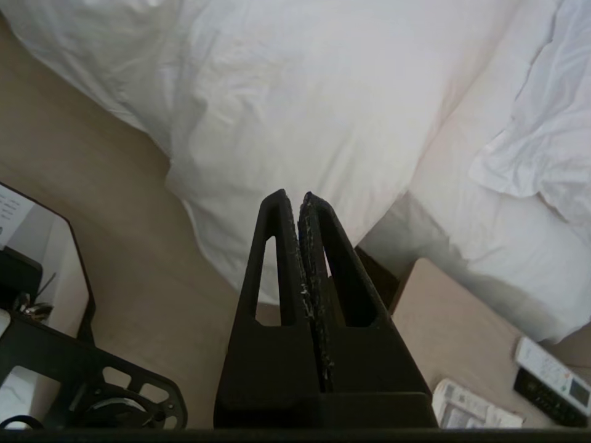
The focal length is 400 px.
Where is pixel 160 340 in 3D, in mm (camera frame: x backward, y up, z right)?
(-970, -296, -338)

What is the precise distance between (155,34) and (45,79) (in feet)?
1.847

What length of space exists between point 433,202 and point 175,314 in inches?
26.51

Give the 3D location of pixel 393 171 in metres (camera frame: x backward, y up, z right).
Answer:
(-0.556, 0.069, 0.131)

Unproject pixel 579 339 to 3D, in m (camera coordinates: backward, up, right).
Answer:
(-0.871, -0.248, 0.593)

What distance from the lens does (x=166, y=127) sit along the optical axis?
28.06 inches

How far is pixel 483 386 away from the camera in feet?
2.274

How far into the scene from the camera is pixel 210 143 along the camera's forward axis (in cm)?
60.3

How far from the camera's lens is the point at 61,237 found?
0.697 metres

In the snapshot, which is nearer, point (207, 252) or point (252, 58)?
point (252, 58)

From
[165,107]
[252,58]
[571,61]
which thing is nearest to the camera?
[252,58]

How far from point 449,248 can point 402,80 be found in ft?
1.040

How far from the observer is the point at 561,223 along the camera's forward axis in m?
0.758

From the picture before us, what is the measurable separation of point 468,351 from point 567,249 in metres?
0.266

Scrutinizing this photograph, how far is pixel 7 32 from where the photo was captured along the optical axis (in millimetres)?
966

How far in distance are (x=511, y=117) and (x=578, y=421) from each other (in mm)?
572

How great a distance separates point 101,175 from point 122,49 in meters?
0.429

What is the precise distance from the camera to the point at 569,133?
2.286 ft

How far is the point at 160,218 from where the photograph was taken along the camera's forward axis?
1.017 m

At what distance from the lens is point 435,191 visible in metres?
0.677

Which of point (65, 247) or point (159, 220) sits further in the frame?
point (159, 220)

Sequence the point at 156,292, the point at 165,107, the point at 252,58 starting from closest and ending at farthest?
the point at 252,58, the point at 165,107, the point at 156,292

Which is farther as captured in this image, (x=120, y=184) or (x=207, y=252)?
(x=120, y=184)
